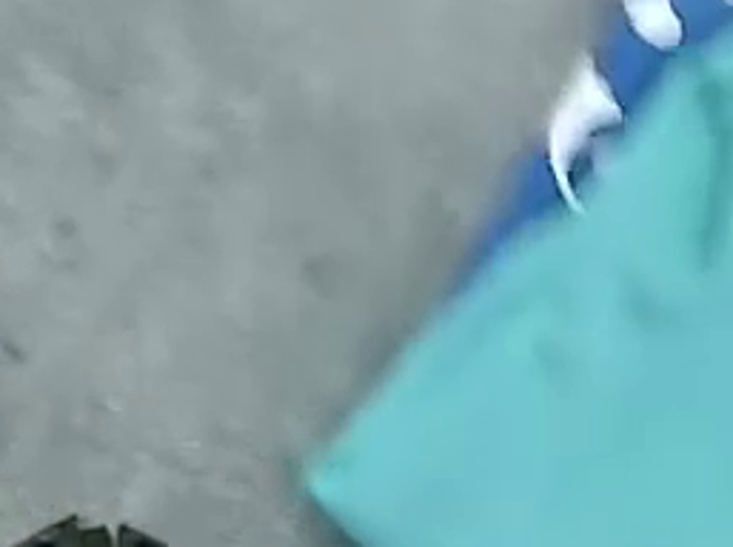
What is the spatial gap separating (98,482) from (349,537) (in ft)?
0.21

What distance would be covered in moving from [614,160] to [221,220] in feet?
0.31

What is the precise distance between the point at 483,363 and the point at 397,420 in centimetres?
2.3

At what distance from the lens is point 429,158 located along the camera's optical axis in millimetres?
314

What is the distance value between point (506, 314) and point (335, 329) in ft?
0.13

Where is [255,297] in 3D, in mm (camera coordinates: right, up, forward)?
(-25, -5, 295)

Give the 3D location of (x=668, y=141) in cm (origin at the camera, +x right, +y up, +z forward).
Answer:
(6.8, 3.0, 31.4)

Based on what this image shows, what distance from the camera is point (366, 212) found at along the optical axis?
1.007 feet

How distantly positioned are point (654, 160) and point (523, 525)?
0.09 metres

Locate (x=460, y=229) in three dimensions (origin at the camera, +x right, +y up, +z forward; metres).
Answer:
(0.022, 0.010, 0.317)

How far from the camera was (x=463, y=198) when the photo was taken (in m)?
0.32

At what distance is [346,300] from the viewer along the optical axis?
0.30 m

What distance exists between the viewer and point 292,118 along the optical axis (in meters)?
0.30

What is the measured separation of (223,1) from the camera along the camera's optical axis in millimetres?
293

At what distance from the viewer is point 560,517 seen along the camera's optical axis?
0.980 feet

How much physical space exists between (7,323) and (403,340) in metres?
0.09

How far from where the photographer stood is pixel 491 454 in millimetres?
293

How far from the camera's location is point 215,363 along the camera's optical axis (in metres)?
0.29
